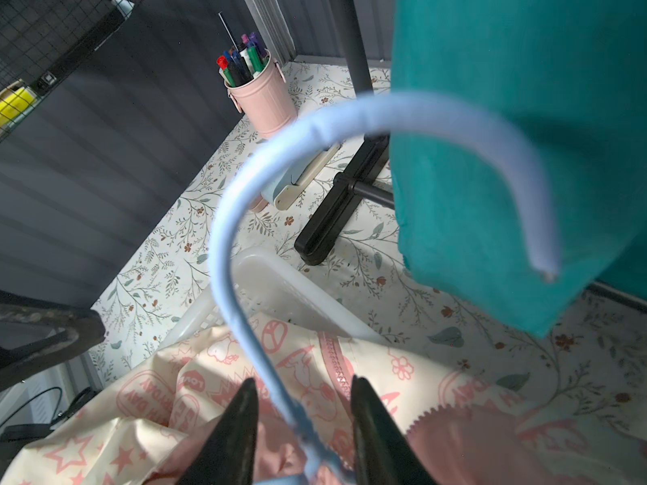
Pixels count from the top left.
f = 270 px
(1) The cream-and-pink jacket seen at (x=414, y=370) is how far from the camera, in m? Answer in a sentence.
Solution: The cream-and-pink jacket seen at (x=414, y=370) appears at a camera distance of 0.187 m.
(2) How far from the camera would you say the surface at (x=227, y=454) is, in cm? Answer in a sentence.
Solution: Looking through the camera, the surface at (x=227, y=454) is about 6.3 cm away.
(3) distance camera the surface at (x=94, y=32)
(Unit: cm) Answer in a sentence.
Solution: The estimated depth of the surface at (x=94, y=32) from the camera is 30.7 cm.
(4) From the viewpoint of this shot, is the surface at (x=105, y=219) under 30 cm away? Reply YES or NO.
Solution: NO.
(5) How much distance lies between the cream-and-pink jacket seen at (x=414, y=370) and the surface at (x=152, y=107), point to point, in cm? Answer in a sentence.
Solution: The straight-line distance between the cream-and-pink jacket seen at (x=414, y=370) and the surface at (x=152, y=107) is 60.2 cm.
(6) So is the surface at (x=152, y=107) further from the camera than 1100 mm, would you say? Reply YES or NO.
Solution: NO.
